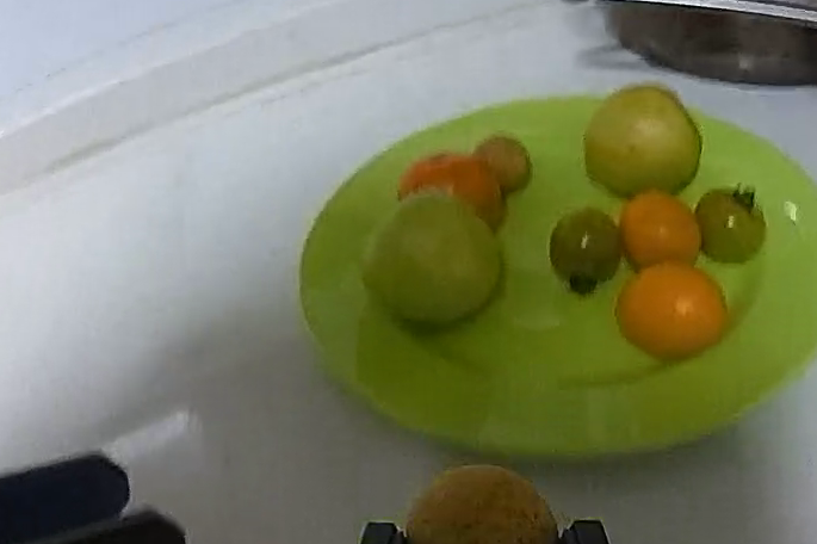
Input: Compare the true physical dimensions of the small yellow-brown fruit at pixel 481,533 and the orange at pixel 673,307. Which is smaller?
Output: the small yellow-brown fruit
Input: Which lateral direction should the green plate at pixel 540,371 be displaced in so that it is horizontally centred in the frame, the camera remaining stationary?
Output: left
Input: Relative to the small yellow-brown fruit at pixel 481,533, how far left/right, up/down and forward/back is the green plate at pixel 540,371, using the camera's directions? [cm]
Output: 2.1 cm to the right / 2.0 cm up / 14.4 cm forward
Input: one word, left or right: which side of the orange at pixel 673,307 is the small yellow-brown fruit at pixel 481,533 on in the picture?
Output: left
